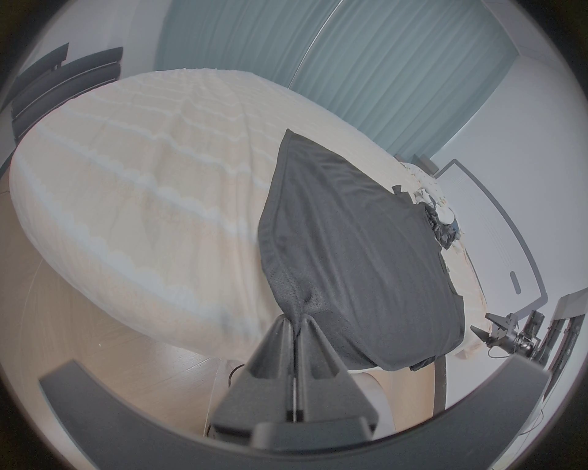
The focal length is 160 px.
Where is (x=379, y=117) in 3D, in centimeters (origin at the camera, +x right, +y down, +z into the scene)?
(85.9, -116.7, 123.1)

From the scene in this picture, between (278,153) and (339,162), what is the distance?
0.17 metres

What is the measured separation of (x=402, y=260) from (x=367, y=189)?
0.598ft

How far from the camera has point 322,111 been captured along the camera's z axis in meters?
0.79

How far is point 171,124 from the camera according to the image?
177 millimetres

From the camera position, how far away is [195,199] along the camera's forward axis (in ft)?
0.46

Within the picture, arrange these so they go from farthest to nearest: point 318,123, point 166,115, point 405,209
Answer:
point 318,123, point 405,209, point 166,115

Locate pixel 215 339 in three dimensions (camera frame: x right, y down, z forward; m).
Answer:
(-0.059, 0.080, 0.100)

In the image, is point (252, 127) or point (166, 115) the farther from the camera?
point (252, 127)

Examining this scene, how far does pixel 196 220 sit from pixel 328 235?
142 mm

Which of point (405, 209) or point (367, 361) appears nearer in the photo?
point (367, 361)

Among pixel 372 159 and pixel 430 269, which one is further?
pixel 372 159

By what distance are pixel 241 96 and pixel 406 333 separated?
65.9 centimetres

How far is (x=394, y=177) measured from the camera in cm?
65.8

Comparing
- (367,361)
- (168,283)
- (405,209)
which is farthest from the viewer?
(405,209)

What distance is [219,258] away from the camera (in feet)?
0.40

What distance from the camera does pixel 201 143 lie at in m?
0.19

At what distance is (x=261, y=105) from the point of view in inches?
15.03

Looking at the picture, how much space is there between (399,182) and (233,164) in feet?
2.49

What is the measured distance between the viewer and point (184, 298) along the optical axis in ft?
0.32

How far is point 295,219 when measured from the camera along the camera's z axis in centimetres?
17.5

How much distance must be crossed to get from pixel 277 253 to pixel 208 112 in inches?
12.36

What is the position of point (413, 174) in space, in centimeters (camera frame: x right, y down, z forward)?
(103.7, -51.8, 111.0)
